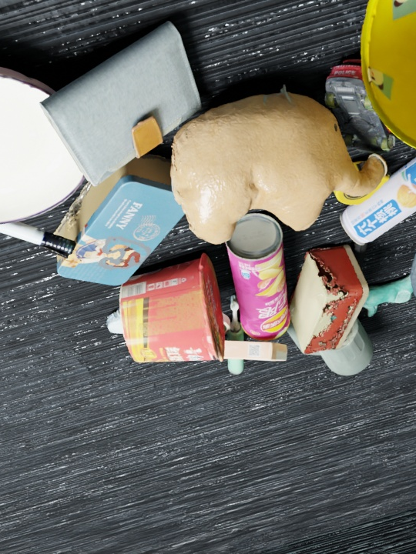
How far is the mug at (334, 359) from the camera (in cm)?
112.6
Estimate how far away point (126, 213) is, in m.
0.725
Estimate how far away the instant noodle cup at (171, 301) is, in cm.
88.7
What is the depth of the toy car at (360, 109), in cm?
70.7
